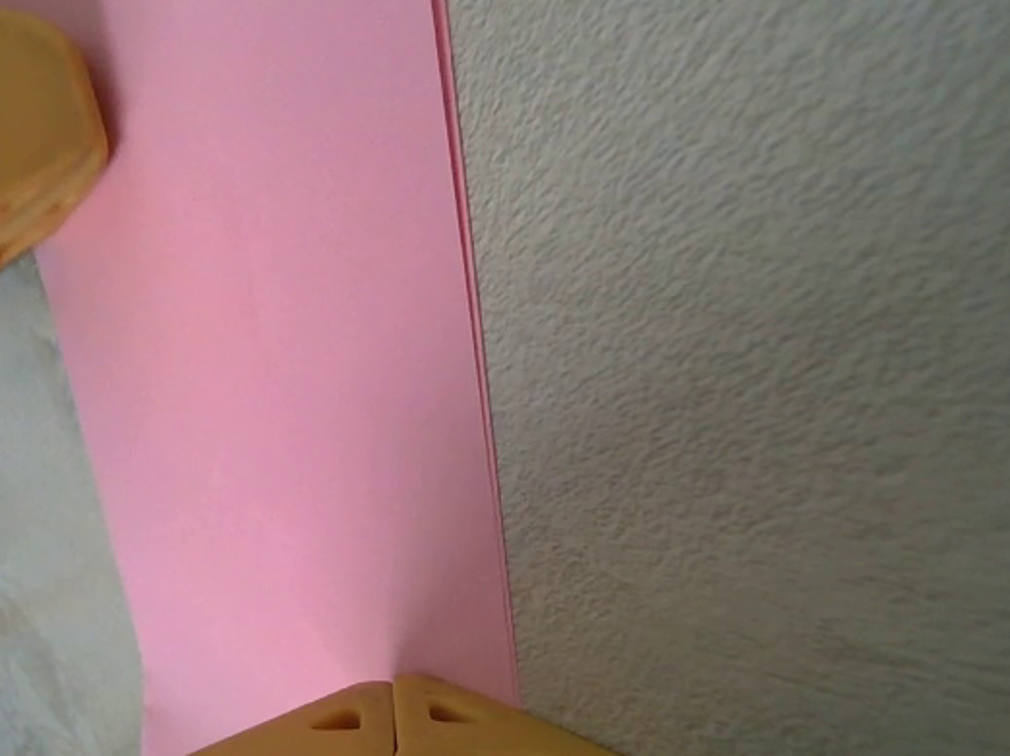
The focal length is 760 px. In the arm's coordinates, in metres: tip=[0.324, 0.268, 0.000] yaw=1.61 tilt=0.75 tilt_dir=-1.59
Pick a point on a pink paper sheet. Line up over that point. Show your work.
Pink paper sheet: pixel (260, 279)
Where the gripper would land: (405, 712)
Gap right in the picture ≈ -0.021 m
Gap up in the picture ≈ 0.050 m
Picture right, in the arm's axes = (cos(yaw), sin(yaw)) = (cos(1.61), sin(1.61)) = (-0.039, 0.999)
Picture up, in the arm's axes = (-sin(yaw), cos(yaw)) = (-0.999, -0.039)
Move = gap right × picture right + gap up × picture up = -0.021 × (-0.039, 0.999) + 0.050 × (-0.999, -0.039) = (-0.049, -0.023) m
New position = tip + move = (0.324, 0.268) + (-0.049, -0.023) = (0.275, 0.245) m
Length of the move = √((-0.049)² + (-0.023)²) = 0.054 m
Lined up already (within 0.02 m)? 0.054 ≥ 0.02, so no
